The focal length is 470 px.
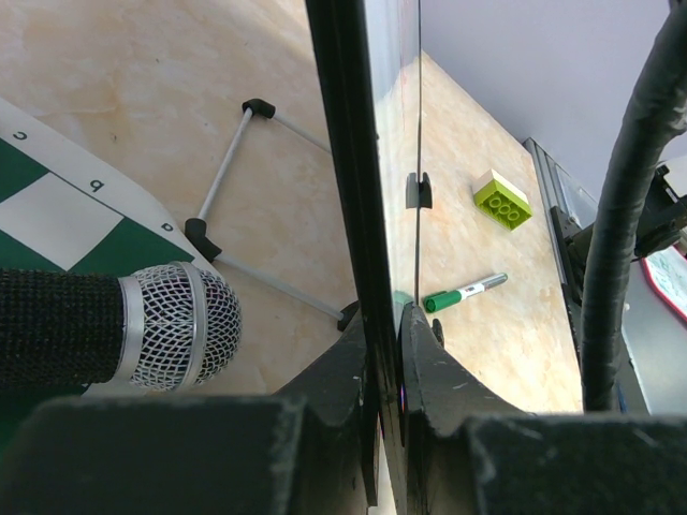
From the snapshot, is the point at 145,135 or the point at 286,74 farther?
the point at 286,74

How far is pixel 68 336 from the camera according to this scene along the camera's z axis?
0.16 m

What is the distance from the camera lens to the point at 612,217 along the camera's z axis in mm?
83

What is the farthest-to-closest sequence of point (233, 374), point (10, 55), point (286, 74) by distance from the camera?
point (286, 74) → point (10, 55) → point (233, 374)

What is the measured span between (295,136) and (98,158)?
6.07 inches

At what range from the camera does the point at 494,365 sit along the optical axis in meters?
0.37

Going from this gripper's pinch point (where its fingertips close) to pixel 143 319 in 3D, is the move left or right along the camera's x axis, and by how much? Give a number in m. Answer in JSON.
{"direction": "left", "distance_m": 0.084}

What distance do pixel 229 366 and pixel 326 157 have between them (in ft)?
0.67

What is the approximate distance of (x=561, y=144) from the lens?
842mm

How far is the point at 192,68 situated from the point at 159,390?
239mm

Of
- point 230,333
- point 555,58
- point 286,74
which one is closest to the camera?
point 230,333

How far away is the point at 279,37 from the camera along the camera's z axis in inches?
17.29

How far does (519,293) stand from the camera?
46.5 centimetres

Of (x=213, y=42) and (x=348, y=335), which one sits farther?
(x=213, y=42)

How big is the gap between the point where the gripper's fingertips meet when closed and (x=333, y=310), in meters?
0.14

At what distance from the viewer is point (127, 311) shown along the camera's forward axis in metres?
0.17

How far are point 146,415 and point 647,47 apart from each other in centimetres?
91.4

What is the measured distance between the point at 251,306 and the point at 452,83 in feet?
1.98

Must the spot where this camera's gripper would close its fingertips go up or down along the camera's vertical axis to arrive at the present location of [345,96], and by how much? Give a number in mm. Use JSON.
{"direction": "up", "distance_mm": 41}

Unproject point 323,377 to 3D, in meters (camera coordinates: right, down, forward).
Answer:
(-0.004, 0.023, 0.090)

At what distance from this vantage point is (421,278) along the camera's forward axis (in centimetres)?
37.3

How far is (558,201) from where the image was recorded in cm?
72.9

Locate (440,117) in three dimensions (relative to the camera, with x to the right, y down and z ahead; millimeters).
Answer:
(130, -185, 603)

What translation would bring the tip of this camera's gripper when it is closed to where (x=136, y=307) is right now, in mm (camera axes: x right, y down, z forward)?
(-87, -2, 21)

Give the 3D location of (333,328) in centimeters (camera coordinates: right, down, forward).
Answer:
(-0.5, 4.3, 28.2)

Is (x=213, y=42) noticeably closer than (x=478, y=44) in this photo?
Yes

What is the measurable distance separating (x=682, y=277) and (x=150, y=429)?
1218mm
